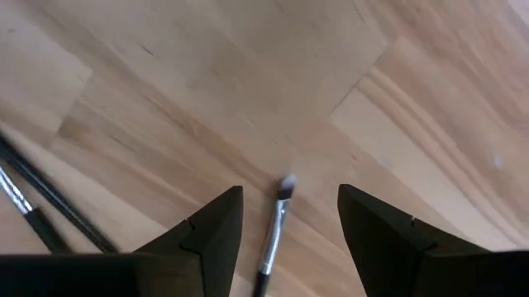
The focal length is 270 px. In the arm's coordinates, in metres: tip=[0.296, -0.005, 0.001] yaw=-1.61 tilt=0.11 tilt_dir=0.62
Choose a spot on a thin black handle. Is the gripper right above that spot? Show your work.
Thin black handle: at (37, 219)
Going straight down, the gripper lands at: (294, 177)
Offset right in the image ≈ -0.122 m
Offset up in the image ≈ -0.021 m
Image right, in the arm's axes = (cos(yaw), sin(yaw)) = (cos(-1.61), sin(-1.61)) = (-0.039, -0.999)
Image up, in the arm's axes = (-sin(yaw), cos(yaw)) = (0.999, -0.039)
Move = offset right × image right + offset up × image up = -0.122 × (-0.039, -0.999) + (-0.021) × (0.999, -0.039) = (-0.016, 0.123) m
Target = tip + move = (0.296, -0.005) + (-0.016, 0.123) = (0.280, 0.118) m
Distance to move = √((-0.016)² + 0.123²) = 0.124 m
Lined up (within 0.02 m)? 0.124 ≥ 0.02, so no
